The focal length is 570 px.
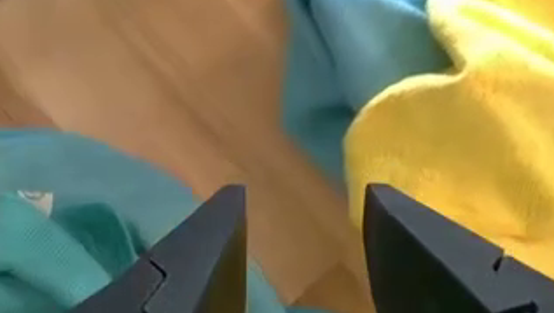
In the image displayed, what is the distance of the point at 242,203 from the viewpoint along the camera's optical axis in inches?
3.77

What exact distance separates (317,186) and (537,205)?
0.117m

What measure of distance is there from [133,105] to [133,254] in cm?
10.4

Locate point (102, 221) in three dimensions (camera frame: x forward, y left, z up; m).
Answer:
(0.290, 0.089, -0.033)

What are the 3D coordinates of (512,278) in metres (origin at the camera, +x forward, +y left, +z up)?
(0.071, -0.029, -0.015)

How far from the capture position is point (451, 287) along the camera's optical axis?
71mm

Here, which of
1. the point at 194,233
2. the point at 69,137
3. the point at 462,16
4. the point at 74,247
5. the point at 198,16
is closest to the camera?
the point at 194,233

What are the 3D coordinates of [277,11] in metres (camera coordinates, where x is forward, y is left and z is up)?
(0.366, 0.000, 0.095)

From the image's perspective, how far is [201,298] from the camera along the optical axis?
0.064 m

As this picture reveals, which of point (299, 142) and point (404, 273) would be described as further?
point (299, 142)

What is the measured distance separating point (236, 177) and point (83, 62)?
0.127 metres

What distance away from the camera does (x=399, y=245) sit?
0.087 m

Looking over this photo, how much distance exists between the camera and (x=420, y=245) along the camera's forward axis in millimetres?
80

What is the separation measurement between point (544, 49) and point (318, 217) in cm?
14.9

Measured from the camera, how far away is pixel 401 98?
280mm

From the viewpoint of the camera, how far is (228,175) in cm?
33.9

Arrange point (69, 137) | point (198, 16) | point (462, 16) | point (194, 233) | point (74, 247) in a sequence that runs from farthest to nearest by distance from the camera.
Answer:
point (198, 16)
point (69, 137)
point (462, 16)
point (74, 247)
point (194, 233)

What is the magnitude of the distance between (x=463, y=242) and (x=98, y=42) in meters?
0.327

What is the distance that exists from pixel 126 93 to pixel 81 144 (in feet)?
0.150

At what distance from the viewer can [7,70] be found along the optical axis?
35.9 centimetres

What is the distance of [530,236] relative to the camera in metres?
0.300

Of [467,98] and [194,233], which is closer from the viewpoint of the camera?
[194,233]

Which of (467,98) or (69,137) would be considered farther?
(69,137)
